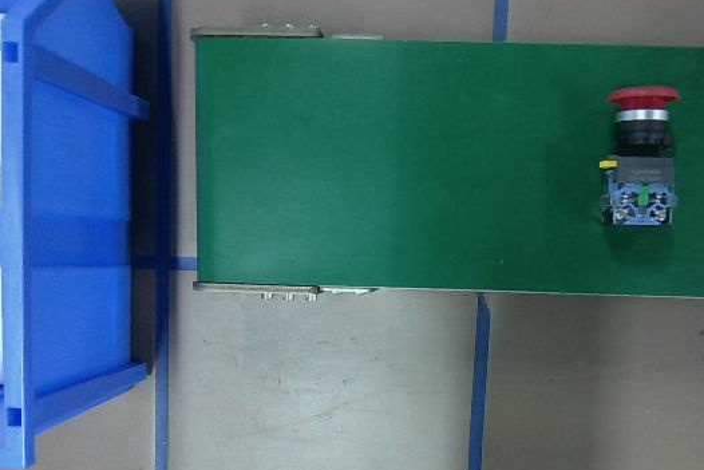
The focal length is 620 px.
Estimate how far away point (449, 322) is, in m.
0.461
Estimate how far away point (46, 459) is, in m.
0.479
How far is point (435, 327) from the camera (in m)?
0.461
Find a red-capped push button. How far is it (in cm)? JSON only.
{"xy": [652, 97], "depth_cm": 36.0}
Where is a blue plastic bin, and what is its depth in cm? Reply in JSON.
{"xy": [70, 107], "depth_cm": 36.6}
